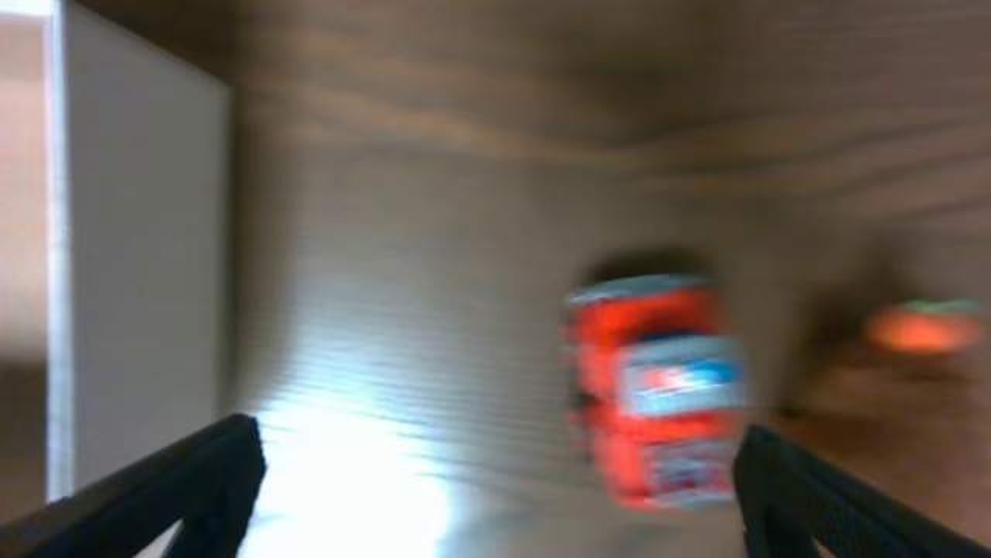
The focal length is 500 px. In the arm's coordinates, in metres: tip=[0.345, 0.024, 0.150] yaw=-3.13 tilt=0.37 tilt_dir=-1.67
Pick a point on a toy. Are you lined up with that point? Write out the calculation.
Toy: pixel (658, 389)
Spot straight below the gripper: (478, 325)
Error right in the image ≈ 0.070 m
Error up in the image ≈ -0.015 m
Image right, in the arm's axes = (cos(yaw), sin(yaw)) = (cos(-3.13), sin(-3.13)) = (-1.000, -0.012)
Image up, in the arm's axes = (-sin(yaw), cos(yaw)) = (0.012, -1.000)
Move = error right × image right + error up × image up = 0.070 × (-1.000, -0.012) + (-0.015) × (0.012, -1.000) = (-0.070, 0.014) m
Goal = tip + move = (0.345, 0.024) + (-0.070, 0.014) = (0.275, 0.038) m
Length of the move = √((-0.070)² + 0.014²) = 0.071 m
Lined up (within 0.02 m)? 0.071 ≥ 0.02, so no
